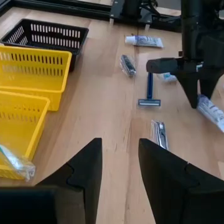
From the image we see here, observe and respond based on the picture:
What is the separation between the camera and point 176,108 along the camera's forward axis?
39.0cm

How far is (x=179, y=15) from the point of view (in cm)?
63.1

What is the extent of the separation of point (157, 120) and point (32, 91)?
0.213 m

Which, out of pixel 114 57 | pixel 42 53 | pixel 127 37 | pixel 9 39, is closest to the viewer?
pixel 42 53

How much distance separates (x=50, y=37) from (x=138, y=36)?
0.228m

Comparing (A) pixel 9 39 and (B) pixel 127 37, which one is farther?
(B) pixel 127 37

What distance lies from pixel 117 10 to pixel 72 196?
0.652 m

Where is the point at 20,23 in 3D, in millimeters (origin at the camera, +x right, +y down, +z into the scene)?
(-204, -198, 440)

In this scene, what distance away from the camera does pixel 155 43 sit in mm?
537

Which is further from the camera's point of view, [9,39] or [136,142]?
[9,39]

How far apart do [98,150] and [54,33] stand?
1.457ft

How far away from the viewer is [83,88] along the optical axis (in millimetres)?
393

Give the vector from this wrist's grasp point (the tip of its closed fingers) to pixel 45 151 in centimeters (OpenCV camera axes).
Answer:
(-10.2, 3.8, 18.0)

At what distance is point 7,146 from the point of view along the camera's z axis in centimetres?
28.3

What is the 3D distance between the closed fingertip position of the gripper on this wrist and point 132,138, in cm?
22.0

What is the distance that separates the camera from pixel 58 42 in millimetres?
475

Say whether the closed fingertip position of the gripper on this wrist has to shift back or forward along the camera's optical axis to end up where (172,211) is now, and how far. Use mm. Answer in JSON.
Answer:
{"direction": "back", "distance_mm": 42}

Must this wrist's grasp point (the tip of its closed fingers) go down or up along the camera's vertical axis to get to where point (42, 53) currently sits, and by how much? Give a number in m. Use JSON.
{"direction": "up", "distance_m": 0.129}

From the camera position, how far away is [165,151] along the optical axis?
8.8 cm

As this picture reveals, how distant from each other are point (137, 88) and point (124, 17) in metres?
0.299

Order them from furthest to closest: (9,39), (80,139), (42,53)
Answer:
(9,39)
(42,53)
(80,139)

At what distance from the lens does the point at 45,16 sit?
586 mm

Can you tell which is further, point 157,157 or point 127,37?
point 127,37

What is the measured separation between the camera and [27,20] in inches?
17.61

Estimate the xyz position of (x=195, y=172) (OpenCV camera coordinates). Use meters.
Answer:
(0.028, 0.020, 0.068)

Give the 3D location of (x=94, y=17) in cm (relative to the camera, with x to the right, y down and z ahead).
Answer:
(-5.3, -28.7, 61.3)

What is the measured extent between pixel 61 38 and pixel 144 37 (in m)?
0.217
